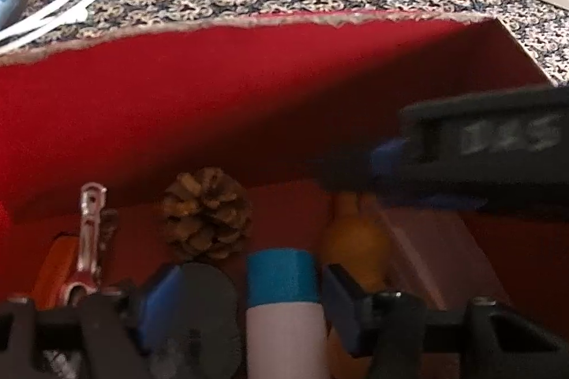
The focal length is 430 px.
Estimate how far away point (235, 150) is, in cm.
22.5
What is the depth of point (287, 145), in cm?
23.1
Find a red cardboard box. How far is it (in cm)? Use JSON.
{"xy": [110, 125], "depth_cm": 19.3}
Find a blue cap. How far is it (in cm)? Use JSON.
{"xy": [283, 277], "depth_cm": 20.9}
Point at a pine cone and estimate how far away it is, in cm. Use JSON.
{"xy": [206, 214], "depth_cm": 21.6}
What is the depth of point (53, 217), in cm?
23.4
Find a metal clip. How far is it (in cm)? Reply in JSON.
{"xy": [90, 229], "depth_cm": 21.3}
